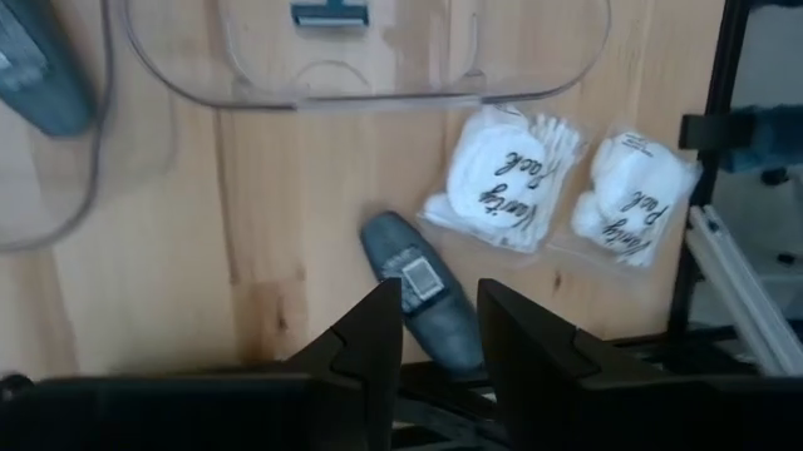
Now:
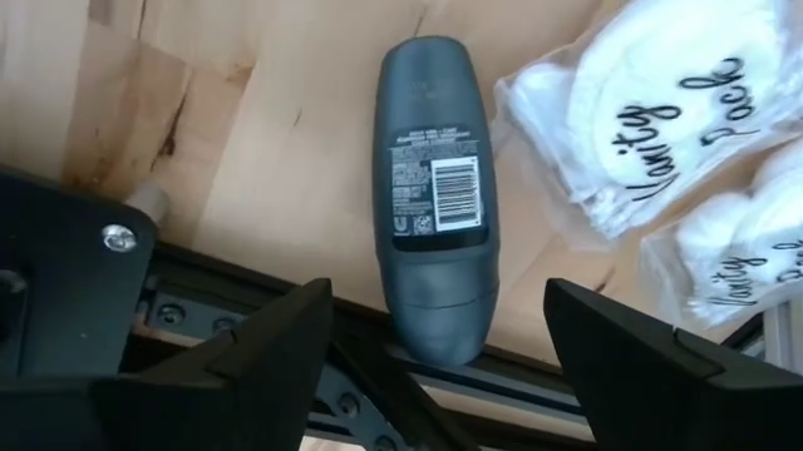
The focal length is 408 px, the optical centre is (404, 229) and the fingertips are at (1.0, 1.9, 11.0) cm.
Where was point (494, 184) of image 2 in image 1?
[443, 263]
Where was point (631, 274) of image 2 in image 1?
[571, 265]
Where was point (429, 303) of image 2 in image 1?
[442, 334]
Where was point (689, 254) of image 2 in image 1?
[586, 237]
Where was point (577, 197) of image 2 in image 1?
[495, 243]
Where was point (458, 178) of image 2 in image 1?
[419, 270]
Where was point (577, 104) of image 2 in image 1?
[457, 206]
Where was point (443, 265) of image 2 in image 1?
[437, 313]
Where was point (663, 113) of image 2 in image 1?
[499, 189]
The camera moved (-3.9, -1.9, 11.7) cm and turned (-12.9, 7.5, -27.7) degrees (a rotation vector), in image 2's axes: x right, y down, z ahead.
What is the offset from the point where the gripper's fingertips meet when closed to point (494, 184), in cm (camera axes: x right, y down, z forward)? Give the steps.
Match in image 1: (443, 263)
Lens distortion: small
With the camera's turn undone = (443, 263) rotated by (12.9, -7.5, 27.7) degrees = (393, 176)
Parallax in x = 393 - 494 = -101 px
Pixels from centre = 393 - 404 = -11 px
Depth = (focal length * move right - pixels from centre * move ahead) / parallax = (408 * (-3.9) - (-11) * 11.7) / (-101) = (-1591.2 - (-128.7)) / (-101) = -1462.5 / (-101) = 14.5 cm
Right of the camera = (x - centre x) * depth / focal length = (494 - 404) * 14.5 / 408 = 3.2 cm
Down from the camera = (y - centre y) * depth / focal length = (184 - 229) * 14.5 / 408 = -1.6 cm
From the fingertips = (right, down, depth) - fingertips = (3.2, -1.6, 14.5) - (1.0, 1.9, 11.0) = (2.2, -3.5, 3.5) cm
Between the fingers? no
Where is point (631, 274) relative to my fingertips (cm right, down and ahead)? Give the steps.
Match in image 1: (571, 265)
Lens distortion: small
With the camera's turn undone = (571, 265) rotated by (12.9, -7.5, 27.7) degrees = (499, 234)
Parallax in x = 499 - 631 = -132 px
Pixels from centre = 499 - 404 = 95 px
Depth = (focal length * move right - pixels from centre * move ahead) / parallax = (408 * (-3.9) - 95 * 11.7) / (-132) = (-1591.2 - 1111.5) / (-132) = -2702.7 / (-132) = 20.5 cm
Right of the camera = (x - centre x) * depth / focal length = (631 - 404) * 20.5 / 408 = 11.4 cm
Down from the camera = (y - centre y) * depth / focal length = (274 - 229) * 20.5 / 408 = 2.3 cm
From the fingertips = (right, down, depth) - fingertips = (11.4, 2.3, 20.5) - (1.0, 1.9, 11.0) = (10.4, 0.4, 9.5) cm
Between the fingers? no
